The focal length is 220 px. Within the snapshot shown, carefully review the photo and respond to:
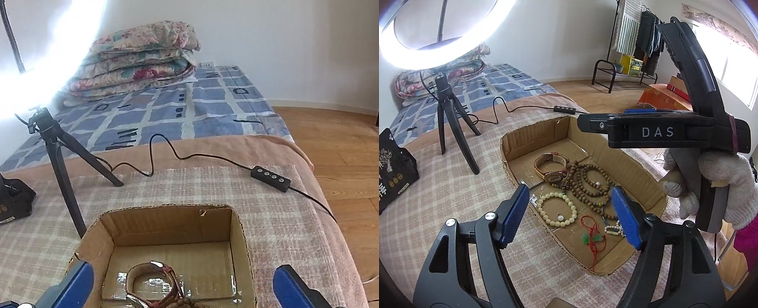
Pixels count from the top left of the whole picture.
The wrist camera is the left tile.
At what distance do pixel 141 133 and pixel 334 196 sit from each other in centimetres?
74.3

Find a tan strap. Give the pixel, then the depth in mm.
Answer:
(154, 290), 207 mm

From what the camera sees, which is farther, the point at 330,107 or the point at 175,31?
the point at 330,107

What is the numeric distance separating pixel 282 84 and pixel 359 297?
152.4 cm

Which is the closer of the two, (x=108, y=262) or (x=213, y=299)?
(x=213, y=299)

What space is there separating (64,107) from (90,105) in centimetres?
25.5

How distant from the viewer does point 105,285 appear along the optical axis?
0.216 meters

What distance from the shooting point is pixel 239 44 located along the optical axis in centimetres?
133.4

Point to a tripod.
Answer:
[60,165]

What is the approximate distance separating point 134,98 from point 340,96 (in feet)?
4.947

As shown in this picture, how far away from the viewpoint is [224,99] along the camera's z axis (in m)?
0.787

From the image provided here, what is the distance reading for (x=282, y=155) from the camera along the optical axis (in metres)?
0.420

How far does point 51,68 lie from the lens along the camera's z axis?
21.0cm

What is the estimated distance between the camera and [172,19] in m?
1.254

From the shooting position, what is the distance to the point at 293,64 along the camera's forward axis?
1.364 m

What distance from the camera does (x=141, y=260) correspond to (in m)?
0.244

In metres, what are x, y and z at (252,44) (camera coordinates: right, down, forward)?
(0.417, -0.751, 1.324)

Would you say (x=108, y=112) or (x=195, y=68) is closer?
(x=108, y=112)

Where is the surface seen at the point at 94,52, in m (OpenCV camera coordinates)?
(-0.427, -0.496, 0.904)

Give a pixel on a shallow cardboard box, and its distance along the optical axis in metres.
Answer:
(237,237), 0.214 metres
